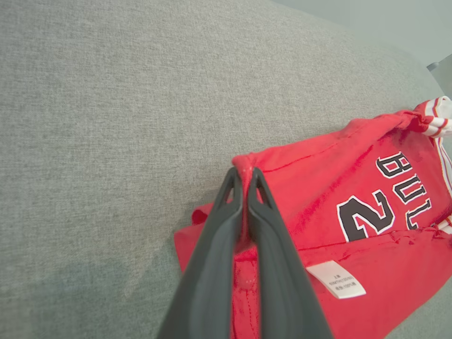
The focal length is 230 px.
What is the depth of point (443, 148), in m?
0.346
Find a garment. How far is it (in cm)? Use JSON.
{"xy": [367, 194], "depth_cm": 23.7}
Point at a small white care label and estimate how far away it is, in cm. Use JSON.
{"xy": [335, 278], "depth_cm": 16.2}
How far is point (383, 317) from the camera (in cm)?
19.7
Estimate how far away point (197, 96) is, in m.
0.192
